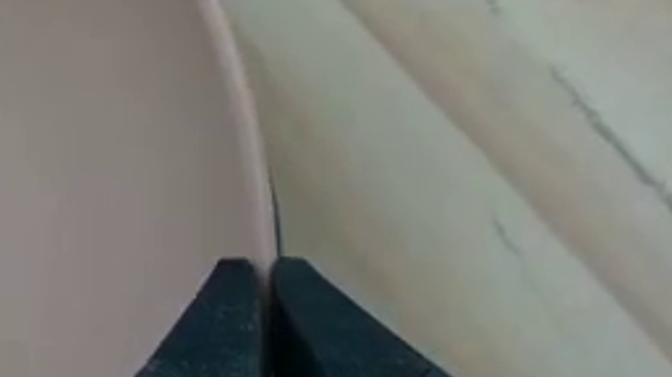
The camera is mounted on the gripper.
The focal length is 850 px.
(1) I want to know how far the spot at x=304, y=14 is from the camera. Answer in centimeters. Leave out the unit.
Solution: 20.2
(2) Depth estimate for the spot at x=362, y=252, please. Answer in centimeters. Leave out the unit.
Solution: 18.3
(3) Which one is less deep in the scene, the spot at x=189, y=192 or the spot at x=320, y=252?
Solution: spot at x=189, y=192
(4) Say the depth of the spot at x=419, y=197. Answer in centimeters. Leave out the unit.
Solution: 18.6
(5) What's the depth to the spot at x=1, y=341 in centimeters? Leave out the unit.
Solution: 14.2
(6) What depth does the camera see the spot at x=291, y=153 at in centimeters? Leave out the unit.
Solution: 19.2
